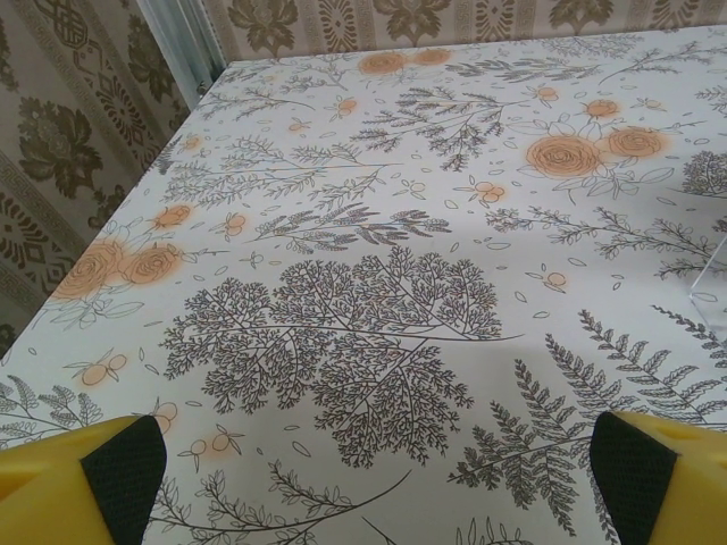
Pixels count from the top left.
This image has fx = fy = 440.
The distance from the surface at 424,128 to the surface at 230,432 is 8.6 inches.
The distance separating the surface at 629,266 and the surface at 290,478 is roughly 6.7 inches.
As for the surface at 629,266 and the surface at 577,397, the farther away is the surface at 629,266.
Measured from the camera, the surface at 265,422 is 6.9 inches away.
